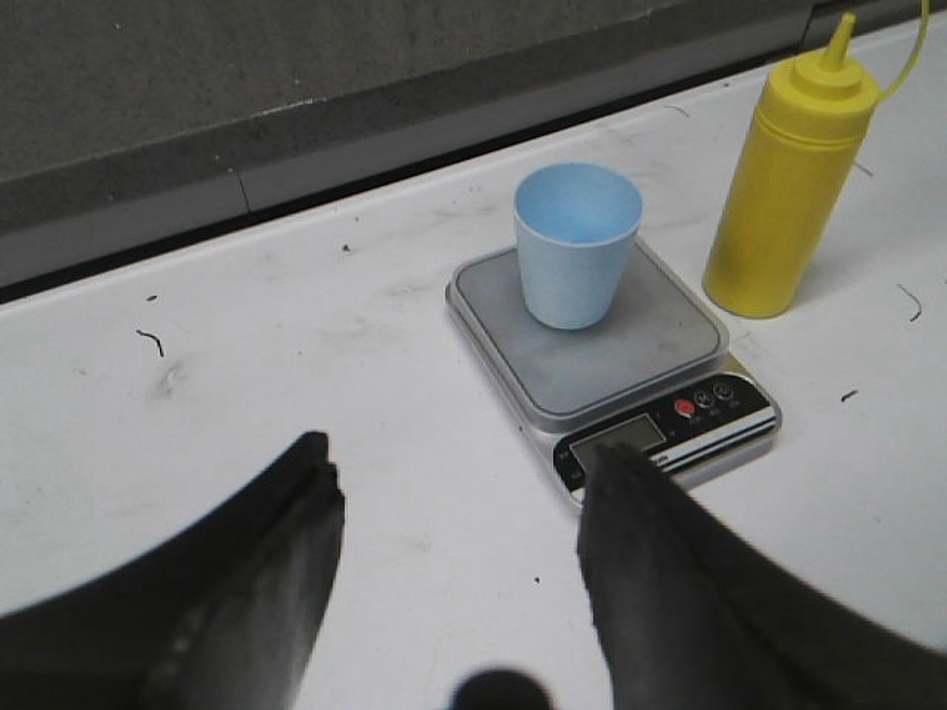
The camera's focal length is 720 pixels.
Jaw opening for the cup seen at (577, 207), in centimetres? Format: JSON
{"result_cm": 6.3}
